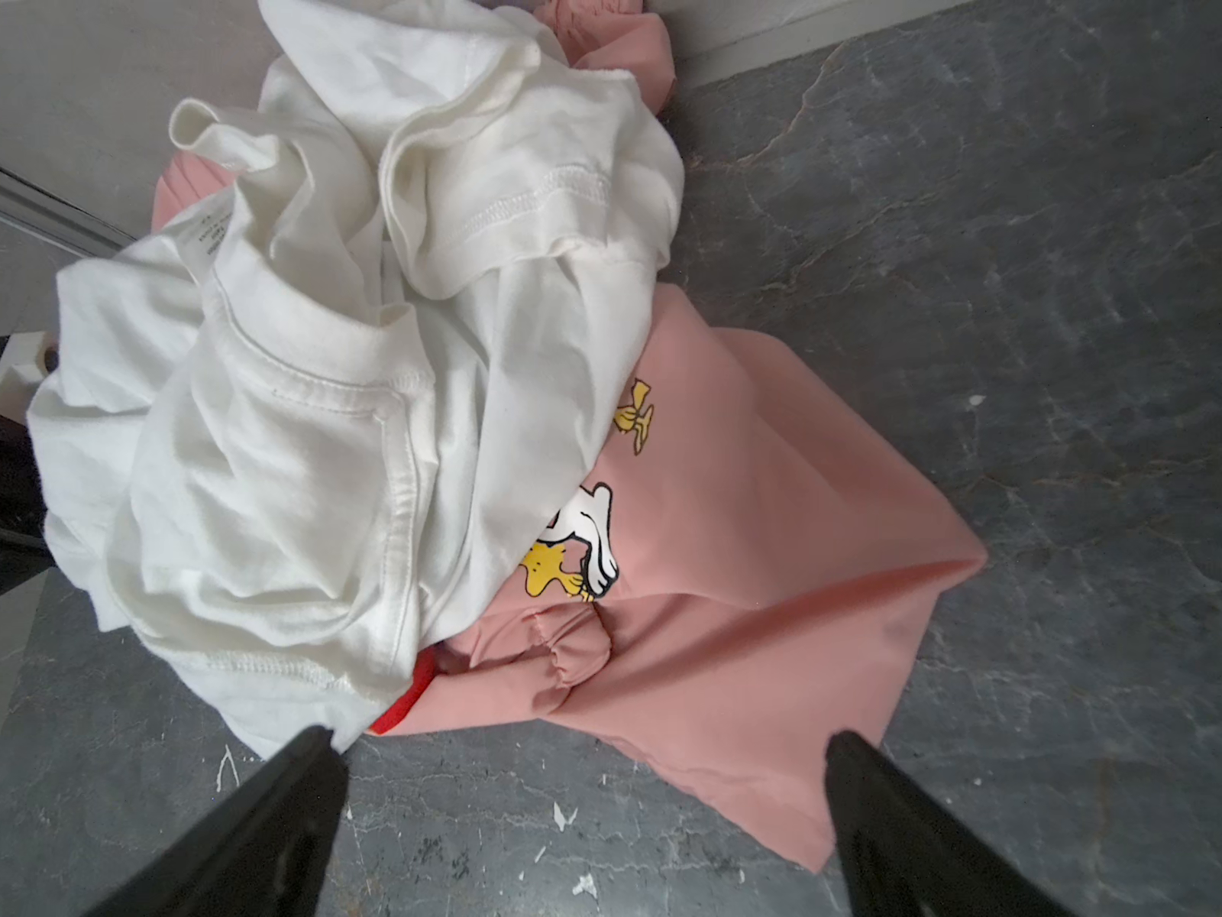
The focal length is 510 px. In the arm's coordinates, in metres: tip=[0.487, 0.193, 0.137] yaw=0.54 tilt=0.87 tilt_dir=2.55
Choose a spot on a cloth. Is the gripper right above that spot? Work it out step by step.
Cloth: at (783, 542)
Going straight down, the gripper lands at: (706, 691)
Error right in the picture ≈ 0.034 m
Error up in the picture ≈ 0.040 m
Picture right, in the arm's axes = (cos(yaw), sin(yaw)) = (cos(0.54), sin(0.54)) = (0.858, 0.514)
Picture up, in the arm's axes = (-sin(yaw), cos(yaw)) = (-0.514, 0.858)
Move = error right × picture right + error up × picture up = 0.034 × (0.858, 0.514) + 0.040 × (-0.514, 0.858) = (0.009, 0.052) m
Target = tip + move = (0.487, 0.193) + (0.009, 0.052) = (0.496, 0.245) m
Distance to move = √(0.009² + 0.052²) = 0.053 m
Lined up (within 0.02 m)? 0.053 ≥ 0.02, so no
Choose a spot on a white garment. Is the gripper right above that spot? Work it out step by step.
White garment: at (325, 406)
Going straight down, the gripper lands at: (706, 691)
Error right in the picture ≈ -0.089 m
Error up in the picture ≈ 0.081 m
Picture right, in the arm's axes = (cos(yaw), sin(yaw)) = (cos(0.54), sin(0.54)) = (0.858, 0.514)
Picture up, in the arm's axes = (-sin(yaw), cos(yaw)) = (-0.514, 0.858)
Move = error right × picture right + error up × picture up = -0.089 × (0.858, 0.514) + 0.081 × (-0.514, 0.858) = (-0.118, 0.024) m
Target = tip + move = (0.487, 0.193) + (-0.118, 0.024) = (0.369, 0.217) m
Distance to move = √((-0.118)² + 0.024²) = 0.120 m
Lined up (within 0.02 m)? 0.120 ≥ 0.02, so no
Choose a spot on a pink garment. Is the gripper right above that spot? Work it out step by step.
Pink garment: at (610, 36)
Going straight down, the gripper lands at: (706, 691)
Error right in the picture ≈ -0.017 m
Error up in the picture ≈ 0.265 m
Picture right, in the arm's axes = (cos(yaw), sin(yaw)) = (cos(0.54), sin(0.54)) = (0.858, 0.514)
Picture up, in the arm's axes = (-sin(yaw), cos(yaw)) = (-0.514, 0.858)
Move = error right × picture right + error up × picture up = -0.017 × (0.858, 0.514) + 0.265 × (-0.514, 0.858) = (-0.151, 0.219) m
Target = tip + move = (0.487, 0.193) + (-0.151, 0.219) = (0.336, 0.412) m
Distance to move = √((-0.151)² + 0.219²) = 0.266 m
Lined up (within 0.02 m)? 0.266 ≥ 0.02, so no
